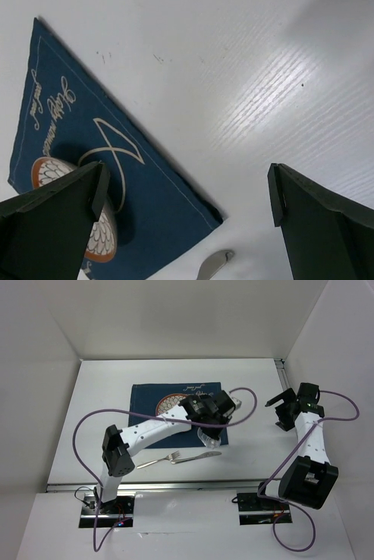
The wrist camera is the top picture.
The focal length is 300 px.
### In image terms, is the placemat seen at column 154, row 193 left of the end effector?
yep

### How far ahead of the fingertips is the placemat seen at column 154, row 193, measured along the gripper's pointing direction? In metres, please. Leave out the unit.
0.117

